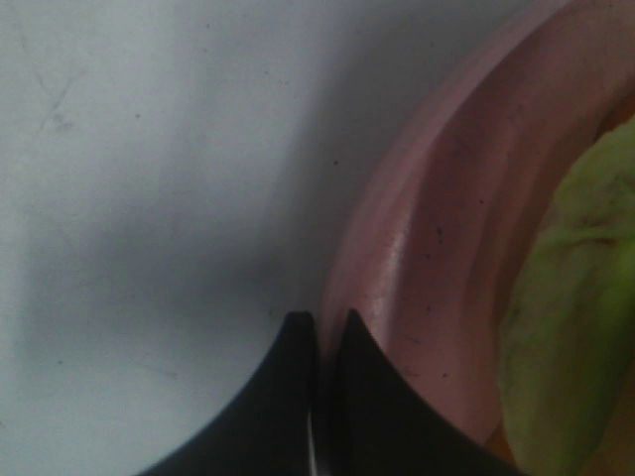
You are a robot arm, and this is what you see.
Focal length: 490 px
depth gap the pink plate at pixel [427, 248] vs the point at [354, 400]: 4 cm
the point at [475, 251] depth estimate: 13 cm
the point at [550, 116] distance from lens: 12 cm
the point at [238, 240] depth estimate: 13 cm
the point at [15, 139] depth estimate: 11 cm
